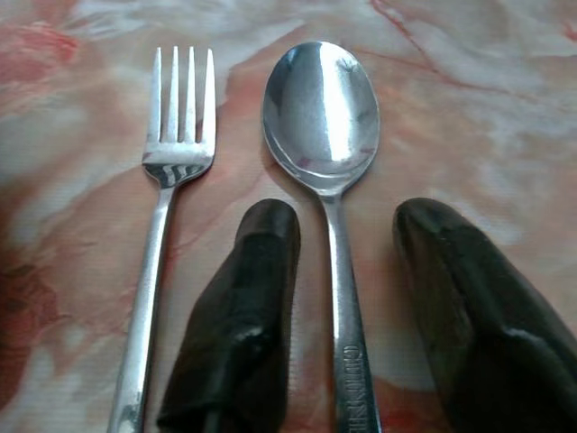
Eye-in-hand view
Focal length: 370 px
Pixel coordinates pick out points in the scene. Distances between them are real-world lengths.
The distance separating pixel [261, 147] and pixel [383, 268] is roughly 5.5 cm.
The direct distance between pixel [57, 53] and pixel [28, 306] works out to 10.6 cm.
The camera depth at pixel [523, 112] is 14.1 cm.
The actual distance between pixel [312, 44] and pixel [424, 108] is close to 4.9 cm.
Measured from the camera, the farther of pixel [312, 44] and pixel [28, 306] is pixel [312, 44].
